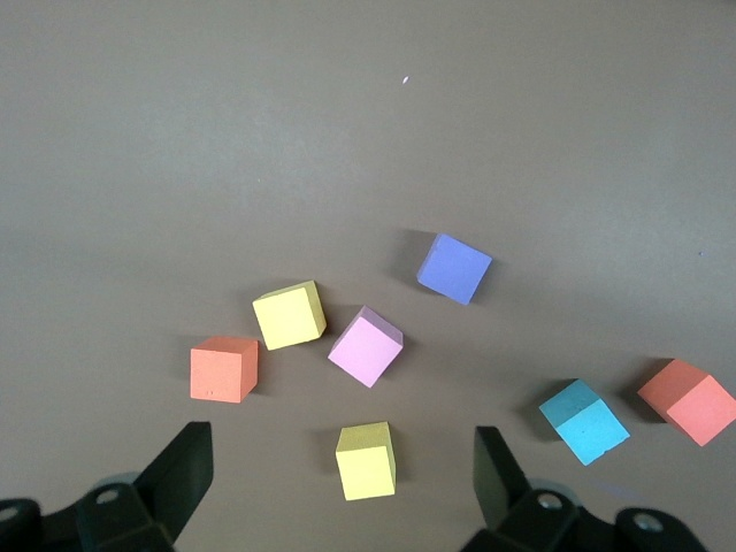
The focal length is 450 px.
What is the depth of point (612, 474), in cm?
56.6
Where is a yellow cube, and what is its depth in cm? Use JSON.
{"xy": [366, 461], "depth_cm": 51.6}
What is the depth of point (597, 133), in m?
0.509
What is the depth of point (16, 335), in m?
0.578
